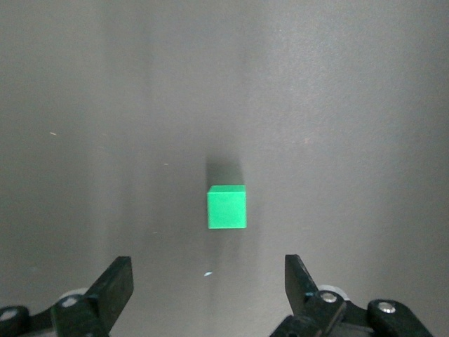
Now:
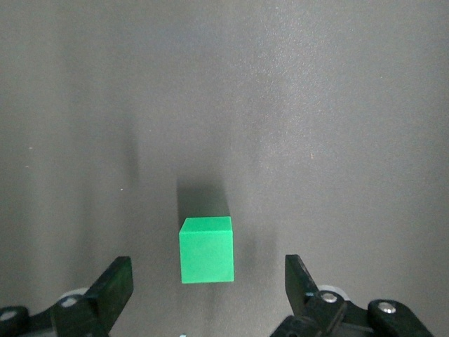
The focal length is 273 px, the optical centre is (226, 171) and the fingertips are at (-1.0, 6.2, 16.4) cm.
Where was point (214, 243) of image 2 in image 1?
[233, 201]
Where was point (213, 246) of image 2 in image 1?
[232, 203]
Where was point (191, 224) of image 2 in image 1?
[216, 188]
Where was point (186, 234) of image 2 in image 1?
[212, 193]
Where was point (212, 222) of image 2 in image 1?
[231, 188]
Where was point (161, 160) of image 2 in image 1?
[193, 143]
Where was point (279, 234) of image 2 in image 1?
[280, 199]
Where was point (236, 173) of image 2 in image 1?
[249, 153]
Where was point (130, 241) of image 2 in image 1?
[170, 203]
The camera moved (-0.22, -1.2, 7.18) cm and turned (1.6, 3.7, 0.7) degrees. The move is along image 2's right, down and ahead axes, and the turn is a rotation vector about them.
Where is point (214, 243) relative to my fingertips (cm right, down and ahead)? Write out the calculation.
Match in image 1: (233, 201)
Lens distortion: small
Without the rotation = (233, 201) rotated by (-1.6, -3.7, -0.7) degrees = (216, 209)
Shift in y = 209 - 243 = -34 px
Pixels from centre = 209 - 171 = 38 px
Depth = (focal length * move down - pixels from centre * move ahead) / shift = (273 * (-1.2) - 38 * 7.18) / (-34) = (-327.6 - 272.84) / (-34) = -600.44 / (-34) = 17.7 cm
Right of the camera = (x - centre x) * depth / focal length = (214 - 226) * 17.7 / 273 = -0.8 cm
Down from the camera = (y - centre y) * depth / focal length = (243 - 171) * 17.7 / 273 = 4.7 cm
From the fingertips = (right, down, depth) - fingertips = (-0.8, 4.7, 17.7) - (-1.0, 6.2, 16.4) = (0.2, -1.5, 1.3) cm
Between the fingers? maybe
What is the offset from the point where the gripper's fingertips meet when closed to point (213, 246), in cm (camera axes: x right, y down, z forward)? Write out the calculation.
Match in image 1: (232, 203)
Lens distortion: small
Without the rotation = (232, 203) rotated by (-1.6, -3.7, -0.7) degrees = (215, 211)
Shift in y = 211 - 246 = -35 px
Pixels from centre = 211 - 171 = 40 px
Depth = (focal length * move down - pixels from centre * move ahead) / shift = (273 * (-1.2) - 40 * 7.18) / (-35) = (-327.6 - 287.2) / (-35) = -614.8 / (-35) = 17.6 cm
Right of the camera = (x - centre x) * depth / focal length = (213 - 226) * 17.6 / 273 = -0.8 cm
Down from the camera = (y - centre y) * depth / focal length = (246 - 171) * 17.6 / 273 = 4.8 cm
From the fingertips = (right, down, depth) - fingertips = (-0.8, 4.8, 17.6) - (-1.0, 6.2, 16.4) = (0.2, -1.4, 1.2) cm
Between the fingers? maybe
